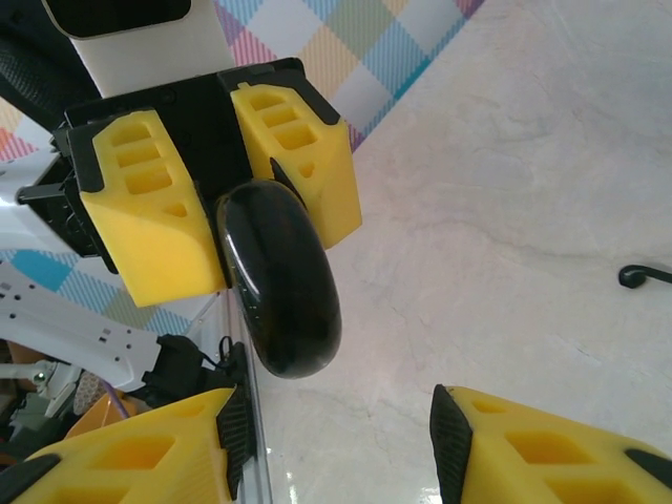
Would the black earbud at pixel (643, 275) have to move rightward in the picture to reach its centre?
no
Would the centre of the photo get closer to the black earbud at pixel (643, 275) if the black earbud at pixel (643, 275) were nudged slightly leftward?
yes
